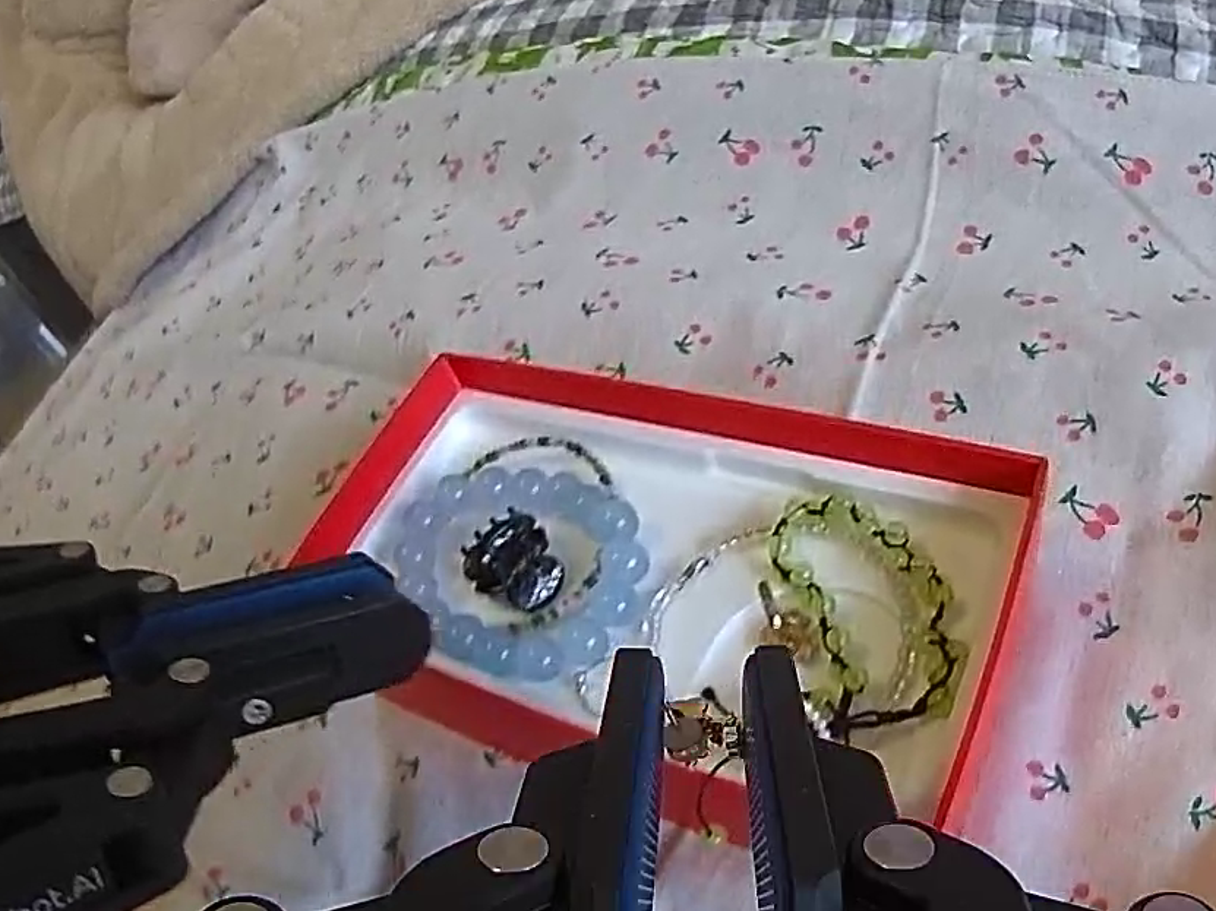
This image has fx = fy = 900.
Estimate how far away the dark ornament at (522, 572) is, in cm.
22.5
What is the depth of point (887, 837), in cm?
8.0
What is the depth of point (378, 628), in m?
0.156
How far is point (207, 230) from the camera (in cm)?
55.0
